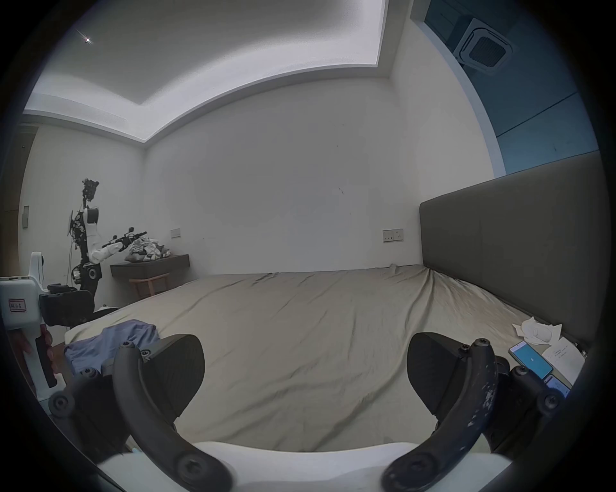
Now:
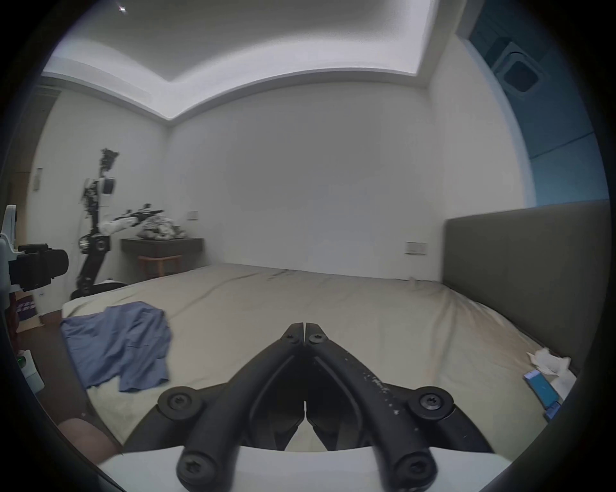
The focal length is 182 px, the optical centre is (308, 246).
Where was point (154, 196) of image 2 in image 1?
[137, 219]
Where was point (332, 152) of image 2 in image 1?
[299, 153]
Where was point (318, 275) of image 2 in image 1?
[300, 274]
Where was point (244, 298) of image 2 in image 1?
[228, 304]
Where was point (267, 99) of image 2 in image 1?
[232, 110]
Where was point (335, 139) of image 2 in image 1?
[300, 140]
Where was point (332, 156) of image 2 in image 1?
[299, 158]
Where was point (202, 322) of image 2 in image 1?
[189, 330]
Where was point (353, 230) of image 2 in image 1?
[328, 226]
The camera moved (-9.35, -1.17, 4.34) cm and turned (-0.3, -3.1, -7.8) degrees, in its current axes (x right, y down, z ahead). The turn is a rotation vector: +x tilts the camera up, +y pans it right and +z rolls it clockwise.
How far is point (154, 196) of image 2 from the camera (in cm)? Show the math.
Same point in image 1: (137, 219)
Lens distortion: too large to triangulate
Estimated depth ≈ 182.4 cm
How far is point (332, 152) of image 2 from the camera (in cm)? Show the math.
Same point in image 1: (299, 153)
Lens distortion: too large to triangulate
Estimated depth ≈ 137.4 cm
